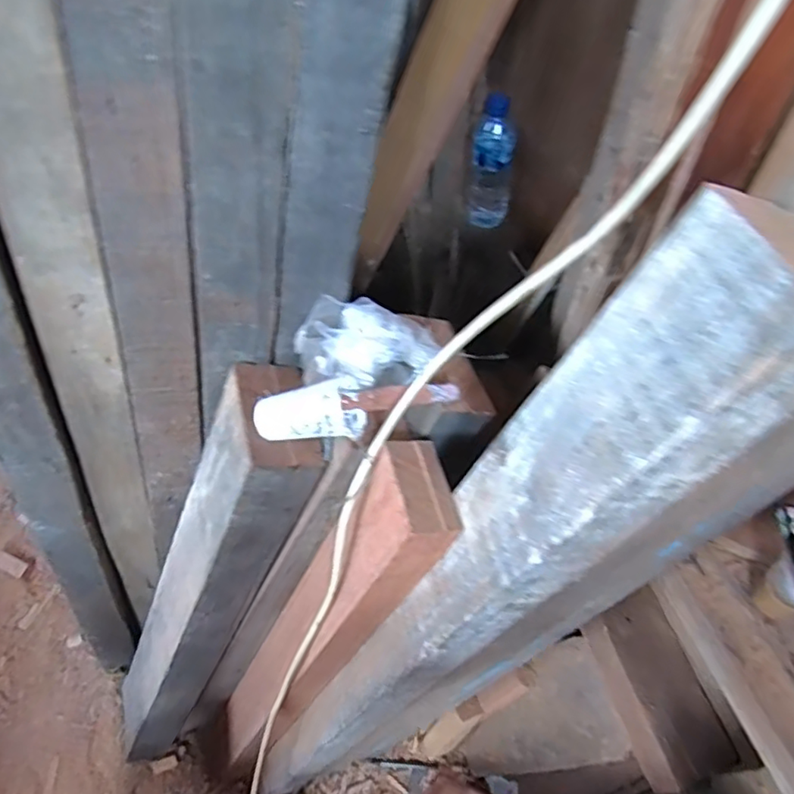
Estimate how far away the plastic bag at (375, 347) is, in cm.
61.9
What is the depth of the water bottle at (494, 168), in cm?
99.6
